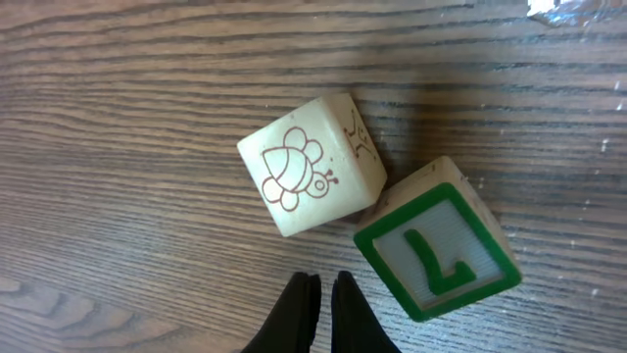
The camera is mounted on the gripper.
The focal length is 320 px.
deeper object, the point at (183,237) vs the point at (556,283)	point at (183,237)
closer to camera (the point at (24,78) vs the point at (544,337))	point at (544,337)
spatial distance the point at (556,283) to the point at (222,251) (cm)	12.4
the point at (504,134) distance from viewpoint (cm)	9.2
